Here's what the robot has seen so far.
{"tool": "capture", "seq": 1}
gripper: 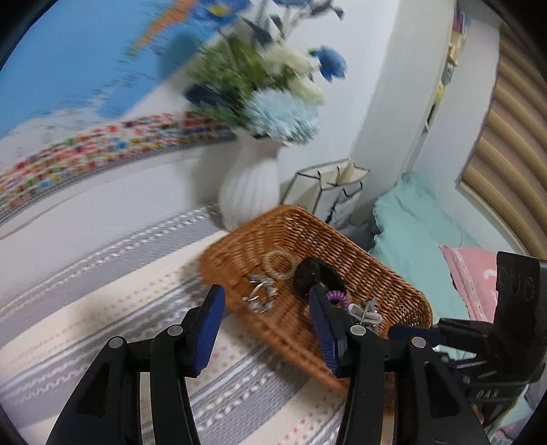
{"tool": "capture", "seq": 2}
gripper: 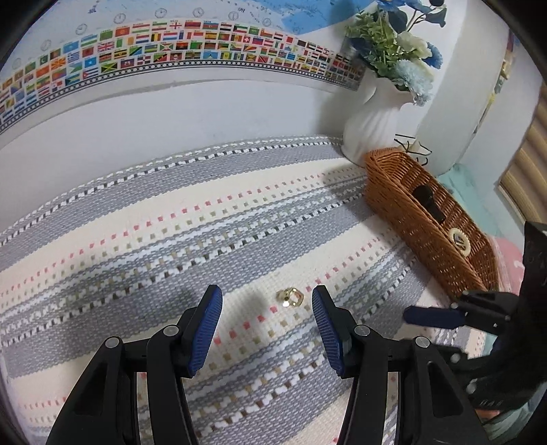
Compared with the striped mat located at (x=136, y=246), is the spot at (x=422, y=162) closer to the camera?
No.
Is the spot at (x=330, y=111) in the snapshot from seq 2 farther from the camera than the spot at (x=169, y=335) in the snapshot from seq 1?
Yes.
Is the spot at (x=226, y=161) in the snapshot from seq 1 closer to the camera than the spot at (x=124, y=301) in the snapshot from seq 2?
No.
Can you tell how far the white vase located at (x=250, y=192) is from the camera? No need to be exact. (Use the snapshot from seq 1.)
About 28 cm.
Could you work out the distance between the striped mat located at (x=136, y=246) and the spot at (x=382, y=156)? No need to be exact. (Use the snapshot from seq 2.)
About 32 cm.
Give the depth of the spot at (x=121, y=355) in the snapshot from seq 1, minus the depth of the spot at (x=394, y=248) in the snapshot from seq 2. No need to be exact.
-18 cm.
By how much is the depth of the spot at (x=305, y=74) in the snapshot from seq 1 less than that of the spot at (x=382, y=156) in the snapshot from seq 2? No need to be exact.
5 cm.
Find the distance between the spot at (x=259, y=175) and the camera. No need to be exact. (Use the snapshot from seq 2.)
About 26 cm.
